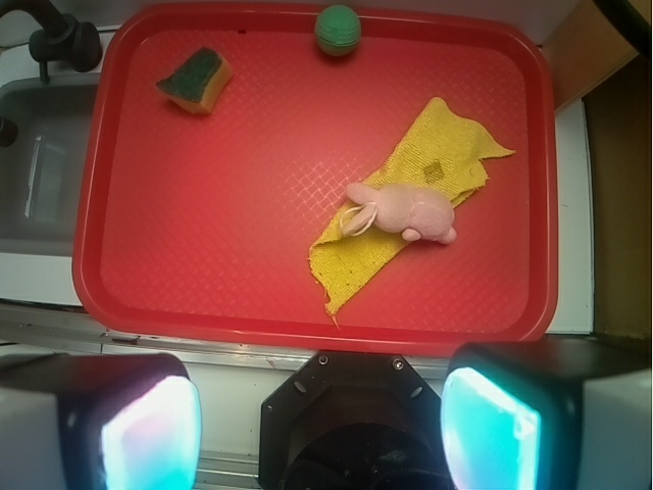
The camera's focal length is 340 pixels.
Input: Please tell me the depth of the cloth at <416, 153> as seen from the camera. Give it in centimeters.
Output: 28.0 cm.
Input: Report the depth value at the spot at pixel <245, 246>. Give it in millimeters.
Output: 292 mm.
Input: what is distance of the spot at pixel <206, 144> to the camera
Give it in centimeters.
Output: 30.1 cm.
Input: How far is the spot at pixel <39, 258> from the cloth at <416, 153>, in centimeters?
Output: 35.7 cm.
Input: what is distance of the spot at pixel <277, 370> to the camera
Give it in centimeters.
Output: 28.6 cm.
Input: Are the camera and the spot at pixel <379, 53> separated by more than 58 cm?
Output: Nope.
